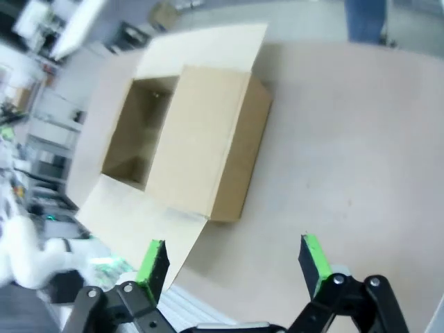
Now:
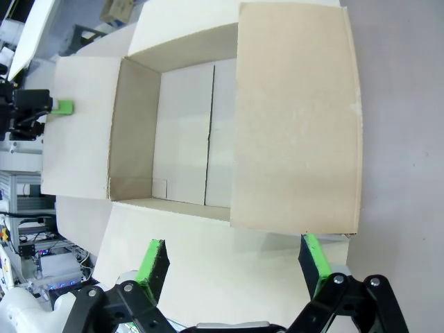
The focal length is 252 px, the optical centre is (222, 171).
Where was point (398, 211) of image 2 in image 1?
[275, 223]
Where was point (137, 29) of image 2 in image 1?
[142, 62]
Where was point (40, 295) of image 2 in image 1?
hidden
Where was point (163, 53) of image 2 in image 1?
[154, 83]
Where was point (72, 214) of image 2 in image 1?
[79, 182]
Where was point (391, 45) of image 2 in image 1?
[306, 98]
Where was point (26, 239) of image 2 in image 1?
[37, 200]
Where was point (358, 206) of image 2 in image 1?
[214, 201]
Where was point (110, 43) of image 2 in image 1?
[133, 60]
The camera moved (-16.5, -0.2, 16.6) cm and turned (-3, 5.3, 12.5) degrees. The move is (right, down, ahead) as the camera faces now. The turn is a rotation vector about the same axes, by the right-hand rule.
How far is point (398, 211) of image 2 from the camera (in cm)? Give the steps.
In image 1: (275, 223)
Lens distortion: too large to triangulate
Depth by eye ≈ 27.2 cm
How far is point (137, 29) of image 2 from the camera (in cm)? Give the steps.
In image 1: (142, 62)
Lens distortion: too large to triangulate
Depth by eye ≈ 38.0 cm
